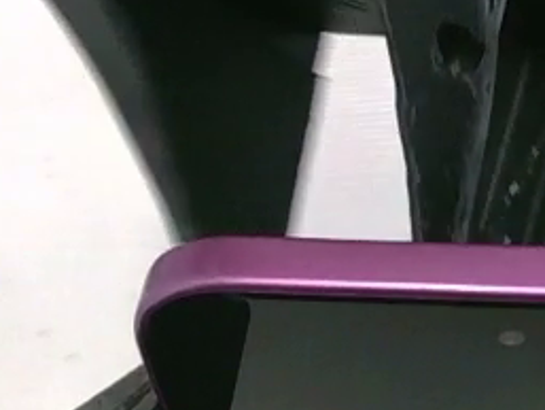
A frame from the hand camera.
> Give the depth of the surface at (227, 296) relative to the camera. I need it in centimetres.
Approximately 10.1 centimetres.
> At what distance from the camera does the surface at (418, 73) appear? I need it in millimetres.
Approximately 142 millimetres.
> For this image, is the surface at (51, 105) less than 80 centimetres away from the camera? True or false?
True.
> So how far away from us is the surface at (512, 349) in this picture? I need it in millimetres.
Approximately 100 millimetres.
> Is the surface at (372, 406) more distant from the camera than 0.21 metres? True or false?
False.
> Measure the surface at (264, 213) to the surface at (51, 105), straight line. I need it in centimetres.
Approximately 25.9 centimetres.
